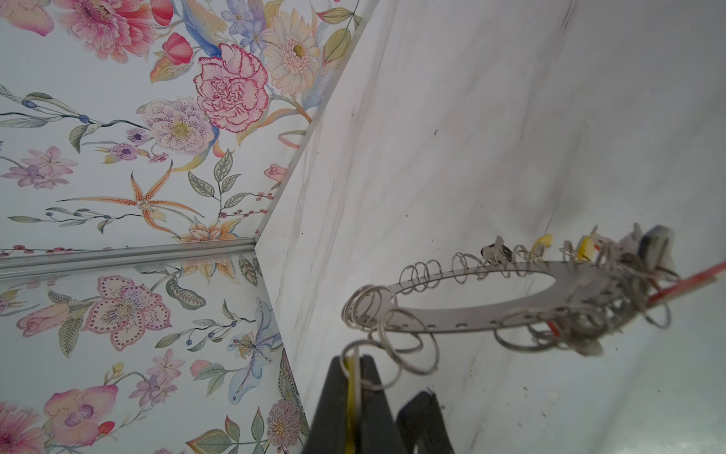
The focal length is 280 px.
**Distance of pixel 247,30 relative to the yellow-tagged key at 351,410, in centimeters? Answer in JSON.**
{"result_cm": 52.9}

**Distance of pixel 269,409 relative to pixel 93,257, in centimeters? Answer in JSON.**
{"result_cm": 51.9}

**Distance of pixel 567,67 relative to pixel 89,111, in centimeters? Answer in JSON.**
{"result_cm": 64.6}

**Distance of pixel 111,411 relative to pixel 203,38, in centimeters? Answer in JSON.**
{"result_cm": 64.8}

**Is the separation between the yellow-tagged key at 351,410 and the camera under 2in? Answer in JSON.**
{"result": false}

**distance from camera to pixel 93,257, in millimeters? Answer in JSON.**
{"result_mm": 604}

